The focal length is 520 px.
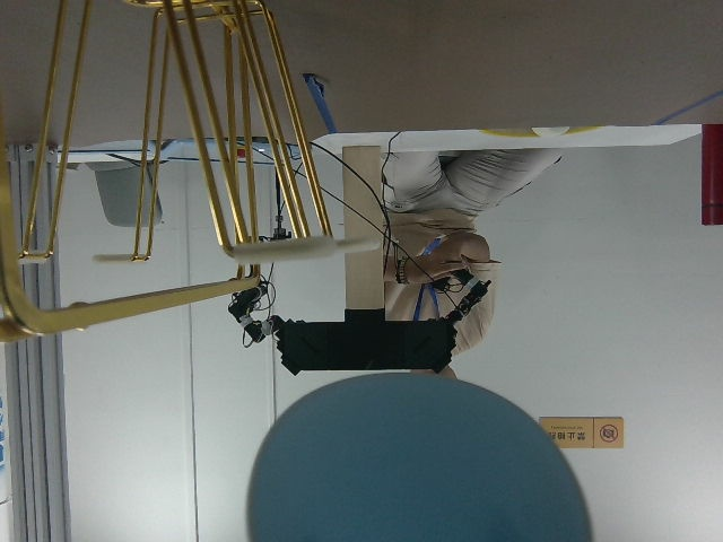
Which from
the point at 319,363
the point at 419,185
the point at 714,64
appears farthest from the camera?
the point at 419,185

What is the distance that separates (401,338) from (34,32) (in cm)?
102.3

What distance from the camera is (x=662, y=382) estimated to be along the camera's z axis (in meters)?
2.462

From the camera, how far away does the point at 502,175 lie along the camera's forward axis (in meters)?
1.548

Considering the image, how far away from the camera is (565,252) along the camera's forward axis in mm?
2496

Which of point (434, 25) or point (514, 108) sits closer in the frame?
point (434, 25)

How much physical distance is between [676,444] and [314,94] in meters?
2.676

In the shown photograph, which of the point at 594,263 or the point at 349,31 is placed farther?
the point at 594,263

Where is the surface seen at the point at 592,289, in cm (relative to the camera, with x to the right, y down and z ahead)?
(109.6, 7.9, 248.7)

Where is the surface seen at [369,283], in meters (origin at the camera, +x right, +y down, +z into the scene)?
(0.021, 0.027, 1.274)

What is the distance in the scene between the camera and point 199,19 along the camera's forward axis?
1.012 feet

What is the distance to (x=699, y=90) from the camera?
51.6cm

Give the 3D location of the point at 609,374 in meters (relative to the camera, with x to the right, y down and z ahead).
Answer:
(1.174, 0.480, 2.481)

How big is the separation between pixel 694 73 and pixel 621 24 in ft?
0.522

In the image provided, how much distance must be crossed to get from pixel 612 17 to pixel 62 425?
77.1 cm

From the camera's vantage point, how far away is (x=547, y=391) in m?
2.501

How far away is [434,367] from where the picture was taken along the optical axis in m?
1.266

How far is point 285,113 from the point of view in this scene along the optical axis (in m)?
0.559

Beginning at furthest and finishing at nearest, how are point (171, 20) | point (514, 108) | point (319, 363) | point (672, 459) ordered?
point (672, 459), point (319, 363), point (514, 108), point (171, 20)

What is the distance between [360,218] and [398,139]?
0.204m

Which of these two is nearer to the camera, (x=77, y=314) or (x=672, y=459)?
(x=77, y=314)

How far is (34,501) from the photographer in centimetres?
69.0

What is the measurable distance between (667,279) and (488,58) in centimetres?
245.0
